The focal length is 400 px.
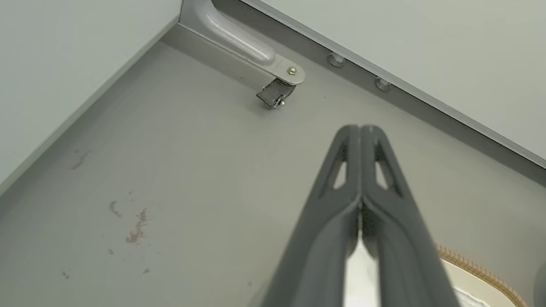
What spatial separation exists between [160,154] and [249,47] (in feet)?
0.676

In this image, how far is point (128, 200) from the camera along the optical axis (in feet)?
1.786

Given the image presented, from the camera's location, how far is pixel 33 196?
1.693ft

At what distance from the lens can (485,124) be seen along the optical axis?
737mm

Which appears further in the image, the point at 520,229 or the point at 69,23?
the point at 520,229

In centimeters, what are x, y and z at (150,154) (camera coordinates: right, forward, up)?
(-16.4, 58.5, 0.1)

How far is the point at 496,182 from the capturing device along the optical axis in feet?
2.538

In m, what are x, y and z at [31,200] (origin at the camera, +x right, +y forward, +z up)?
(-0.274, 0.514, -0.053)

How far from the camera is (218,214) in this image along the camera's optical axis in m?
0.567

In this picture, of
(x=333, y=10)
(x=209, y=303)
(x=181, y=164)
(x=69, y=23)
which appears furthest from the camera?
(x=333, y=10)

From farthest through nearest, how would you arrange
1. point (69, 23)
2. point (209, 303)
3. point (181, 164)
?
1. point (181, 164)
2. point (209, 303)
3. point (69, 23)

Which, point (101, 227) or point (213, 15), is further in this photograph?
point (213, 15)

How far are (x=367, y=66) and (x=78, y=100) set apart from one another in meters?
0.477

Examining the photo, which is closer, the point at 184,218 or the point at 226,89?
the point at 184,218

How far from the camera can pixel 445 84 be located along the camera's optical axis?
70.0 centimetres

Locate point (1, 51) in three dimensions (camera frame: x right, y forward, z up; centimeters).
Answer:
(-19.6, 31.6, 7.5)

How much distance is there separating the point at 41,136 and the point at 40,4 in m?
0.163

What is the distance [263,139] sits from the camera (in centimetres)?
65.4

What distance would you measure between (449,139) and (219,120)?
0.483 metres

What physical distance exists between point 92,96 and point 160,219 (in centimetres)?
17.1

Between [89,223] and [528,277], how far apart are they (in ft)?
2.302

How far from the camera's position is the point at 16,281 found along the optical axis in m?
0.469

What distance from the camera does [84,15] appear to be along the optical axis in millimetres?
389
